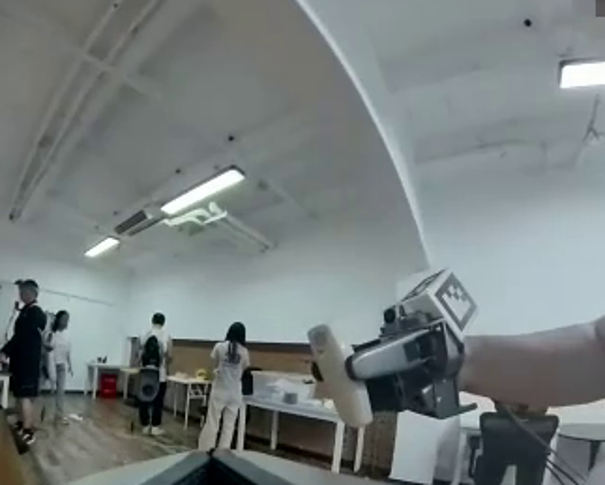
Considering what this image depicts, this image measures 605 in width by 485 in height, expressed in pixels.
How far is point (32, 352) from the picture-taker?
1.829m

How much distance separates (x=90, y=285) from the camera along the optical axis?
465.1 cm

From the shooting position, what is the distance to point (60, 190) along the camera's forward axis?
3278 mm

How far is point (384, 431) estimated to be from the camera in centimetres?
267.3

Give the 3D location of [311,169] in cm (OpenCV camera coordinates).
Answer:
(11.8, -80.6, 328.3)

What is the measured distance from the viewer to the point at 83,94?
1.984 meters

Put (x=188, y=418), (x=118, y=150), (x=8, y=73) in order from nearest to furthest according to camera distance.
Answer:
(x=8, y=73)
(x=118, y=150)
(x=188, y=418)

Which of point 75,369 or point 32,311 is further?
point 75,369

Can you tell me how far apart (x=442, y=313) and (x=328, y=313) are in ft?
10.451

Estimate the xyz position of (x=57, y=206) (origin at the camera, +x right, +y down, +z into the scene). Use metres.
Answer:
(-3.893, -0.817, 3.573)

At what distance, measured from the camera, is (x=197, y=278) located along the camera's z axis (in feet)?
14.937

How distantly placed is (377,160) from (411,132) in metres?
0.440

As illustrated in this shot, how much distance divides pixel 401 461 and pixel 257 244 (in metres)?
3.104

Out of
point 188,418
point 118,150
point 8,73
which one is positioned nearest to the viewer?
point 8,73

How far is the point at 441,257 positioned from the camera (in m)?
2.934

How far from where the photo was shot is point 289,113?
2665mm

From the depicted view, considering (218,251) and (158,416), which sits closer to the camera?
(158,416)

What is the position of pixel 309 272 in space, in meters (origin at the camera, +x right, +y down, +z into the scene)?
(0.100, 0.372, 3.670)

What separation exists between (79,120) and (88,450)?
346.7 centimetres

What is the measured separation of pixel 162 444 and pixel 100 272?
4.037 meters

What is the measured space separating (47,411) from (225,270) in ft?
11.747

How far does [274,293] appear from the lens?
3.801 m

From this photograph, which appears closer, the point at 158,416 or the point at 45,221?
the point at 158,416
